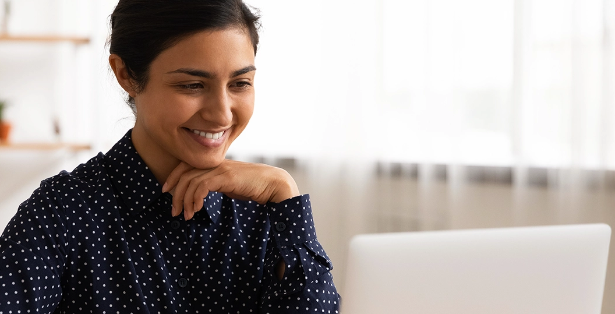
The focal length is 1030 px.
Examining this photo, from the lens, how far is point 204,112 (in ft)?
4.93

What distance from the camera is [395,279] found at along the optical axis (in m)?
0.99

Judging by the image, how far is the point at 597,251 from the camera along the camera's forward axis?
1088mm

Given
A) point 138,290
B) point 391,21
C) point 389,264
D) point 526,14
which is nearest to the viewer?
point 389,264

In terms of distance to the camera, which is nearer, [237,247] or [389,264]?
[389,264]

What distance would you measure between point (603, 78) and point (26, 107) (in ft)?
8.71

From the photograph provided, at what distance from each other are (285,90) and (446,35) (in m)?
1.02

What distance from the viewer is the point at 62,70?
14.4 feet

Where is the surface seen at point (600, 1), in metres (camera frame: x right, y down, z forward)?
(0.70, -0.38, 2.56)

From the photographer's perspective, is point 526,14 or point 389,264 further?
point 526,14

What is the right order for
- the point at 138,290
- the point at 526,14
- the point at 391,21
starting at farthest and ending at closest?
the point at 391,21, the point at 526,14, the point at 138,290

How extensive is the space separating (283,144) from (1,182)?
126cm

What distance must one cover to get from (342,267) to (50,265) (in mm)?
2199

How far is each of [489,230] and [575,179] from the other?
1624 millimetres

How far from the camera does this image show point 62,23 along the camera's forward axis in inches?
173

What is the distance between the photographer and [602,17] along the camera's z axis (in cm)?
255

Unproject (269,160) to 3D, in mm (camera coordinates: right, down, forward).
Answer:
(-152, 14, 4097)

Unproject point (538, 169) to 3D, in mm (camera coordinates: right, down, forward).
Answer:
(598, 32, 2764)

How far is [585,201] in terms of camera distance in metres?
2.58

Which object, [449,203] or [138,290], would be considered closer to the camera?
[138,290]

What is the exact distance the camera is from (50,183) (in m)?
1.47

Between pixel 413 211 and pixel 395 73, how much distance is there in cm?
44

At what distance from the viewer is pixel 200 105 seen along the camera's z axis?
4.93 feet
